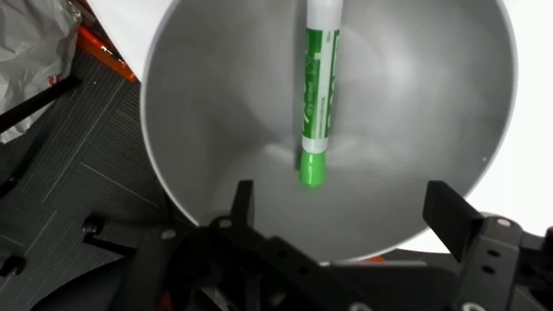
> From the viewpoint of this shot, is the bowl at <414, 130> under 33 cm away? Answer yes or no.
yes
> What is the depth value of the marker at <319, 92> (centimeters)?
~18.3 cm
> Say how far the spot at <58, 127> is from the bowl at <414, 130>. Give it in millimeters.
~1172 mm
